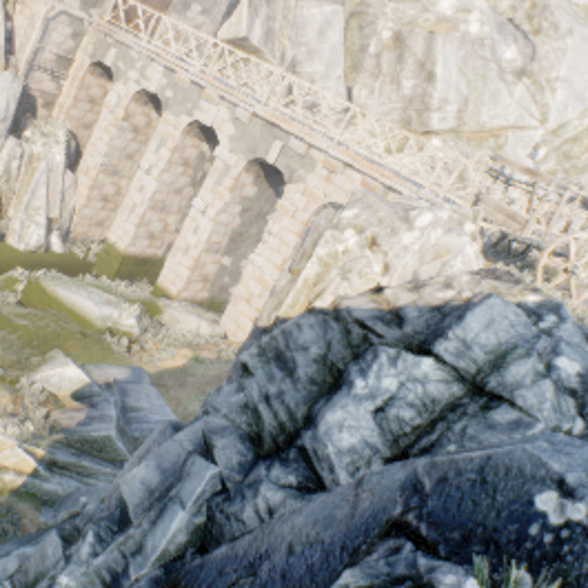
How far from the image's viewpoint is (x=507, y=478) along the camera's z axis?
5.16 meters

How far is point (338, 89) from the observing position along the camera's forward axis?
35.8m

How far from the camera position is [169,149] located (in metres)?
23.9

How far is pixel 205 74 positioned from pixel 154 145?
3117mm

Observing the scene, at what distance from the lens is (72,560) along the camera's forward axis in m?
8.19

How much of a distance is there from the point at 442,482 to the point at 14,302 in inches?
638

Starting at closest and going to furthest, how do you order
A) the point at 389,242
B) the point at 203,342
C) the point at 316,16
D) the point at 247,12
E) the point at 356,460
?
the point at 356,460 → the point at 389,242 → the point at 203,342 → the point at 247,12 → the point at 316,16

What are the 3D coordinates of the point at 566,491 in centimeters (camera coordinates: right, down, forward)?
(156, 112, 472)

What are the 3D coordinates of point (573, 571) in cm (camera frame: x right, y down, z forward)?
(143, 143, 430)

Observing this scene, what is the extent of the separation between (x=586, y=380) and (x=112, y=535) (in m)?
5.38

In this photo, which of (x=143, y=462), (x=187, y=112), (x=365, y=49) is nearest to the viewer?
(x=143, y=462)

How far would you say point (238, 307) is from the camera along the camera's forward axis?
22275 mm

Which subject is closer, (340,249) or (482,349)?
(482,349)

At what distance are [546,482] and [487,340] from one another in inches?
116

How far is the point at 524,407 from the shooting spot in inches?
285

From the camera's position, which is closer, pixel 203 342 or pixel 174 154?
pixel 203 342

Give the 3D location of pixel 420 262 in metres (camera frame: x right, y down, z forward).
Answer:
(1.59, -0.47, 9.70)

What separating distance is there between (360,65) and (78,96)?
645 inches

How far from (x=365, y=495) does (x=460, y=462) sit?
88cm

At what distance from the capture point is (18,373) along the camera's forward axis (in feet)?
50.4

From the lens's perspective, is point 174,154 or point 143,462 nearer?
point 143,462

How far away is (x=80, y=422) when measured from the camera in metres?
14.8

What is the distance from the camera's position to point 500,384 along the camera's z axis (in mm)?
7441
